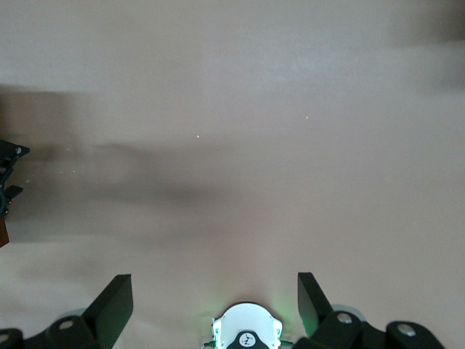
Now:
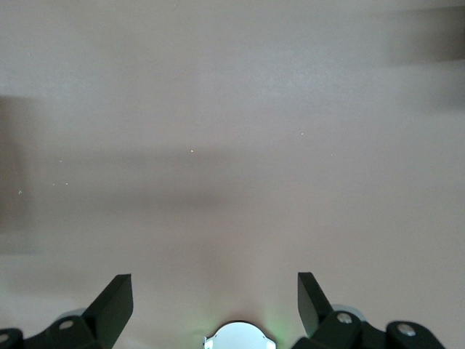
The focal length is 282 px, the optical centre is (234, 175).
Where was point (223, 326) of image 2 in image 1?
[231, 308]
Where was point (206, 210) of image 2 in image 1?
[213, 195]
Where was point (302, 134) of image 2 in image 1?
[307, 117]
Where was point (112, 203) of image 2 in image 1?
[120, 189]
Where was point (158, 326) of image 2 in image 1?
[167, 309]
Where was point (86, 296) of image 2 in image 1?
[96, 281]
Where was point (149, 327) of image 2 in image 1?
[158, 310]
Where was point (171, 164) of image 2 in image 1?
[177, 150]
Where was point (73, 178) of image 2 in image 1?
[80, 166]
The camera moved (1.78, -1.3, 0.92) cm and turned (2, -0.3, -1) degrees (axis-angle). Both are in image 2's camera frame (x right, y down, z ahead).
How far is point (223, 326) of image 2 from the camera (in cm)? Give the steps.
Match in image 1: (231, 308)
Lens distortion: small
Without the rotation = (231, 308) rotated by (-2, 0.3, 1) degrees = (230, 320)
Disparity in x = 230 − 223 = 7 px, too small to triangulate
Estimated depth ≈ 74.0 cm
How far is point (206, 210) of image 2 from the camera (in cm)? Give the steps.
Match in image 1: (213, 195)
Lens distortion: small
Without the rotation = (213, 195) rotated by (-2, 0.3, 1) degrees = (214, 205)
Disparity in x = 214 − 206 = 8 px, too small to triangulate
Estimated depth ≈ 67.7 cm
